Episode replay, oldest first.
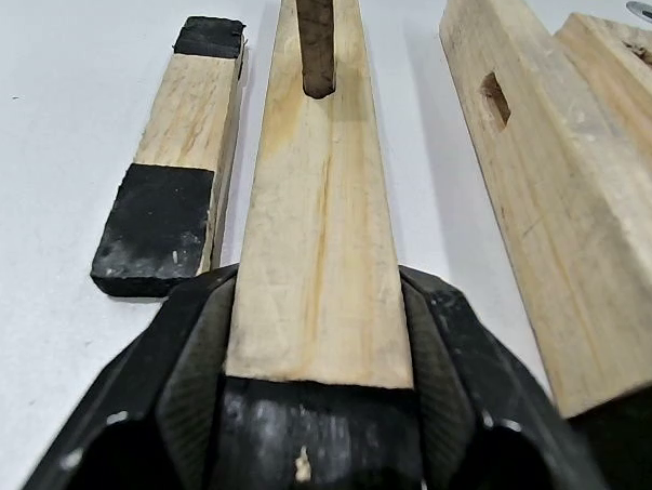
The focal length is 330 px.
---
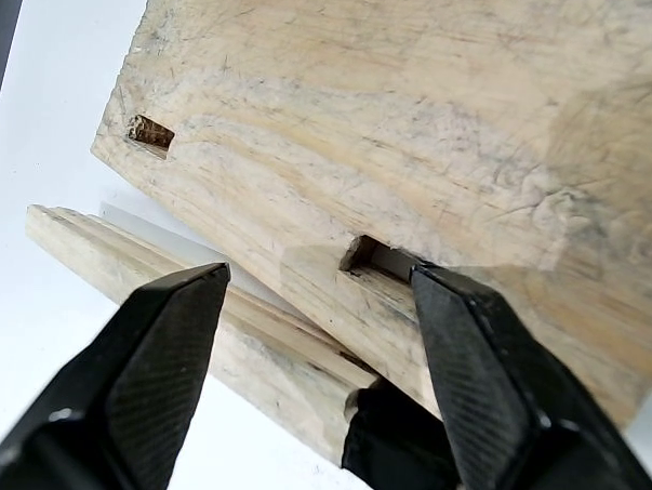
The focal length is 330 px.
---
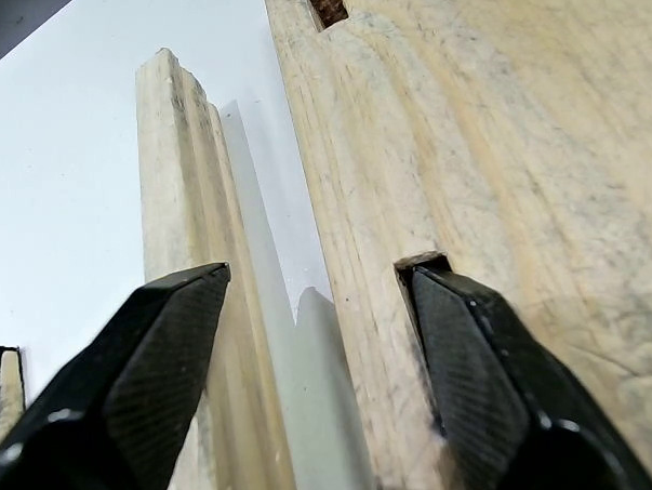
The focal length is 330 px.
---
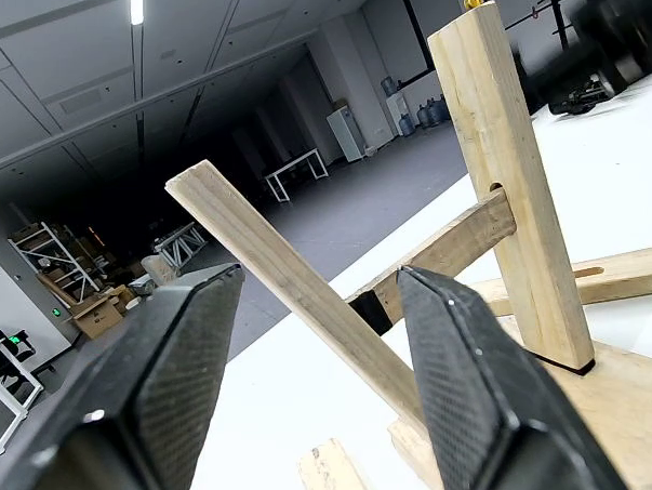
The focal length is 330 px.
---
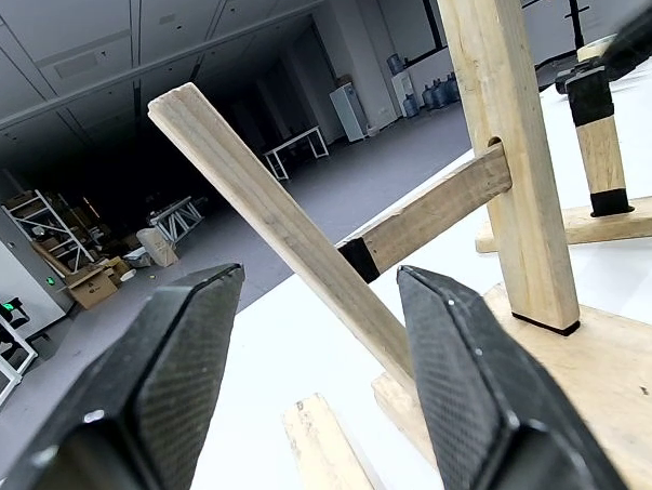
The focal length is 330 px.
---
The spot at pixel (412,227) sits 17.5 centimetres from the camera.
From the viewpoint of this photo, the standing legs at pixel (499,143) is 19.1 centimetres away.
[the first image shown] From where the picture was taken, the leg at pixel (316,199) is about 9.8 centimetres away.
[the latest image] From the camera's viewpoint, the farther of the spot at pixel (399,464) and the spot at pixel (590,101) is the spot at pixel (590,101).
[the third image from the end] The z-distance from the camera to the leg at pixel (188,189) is 12.2 centimetres.
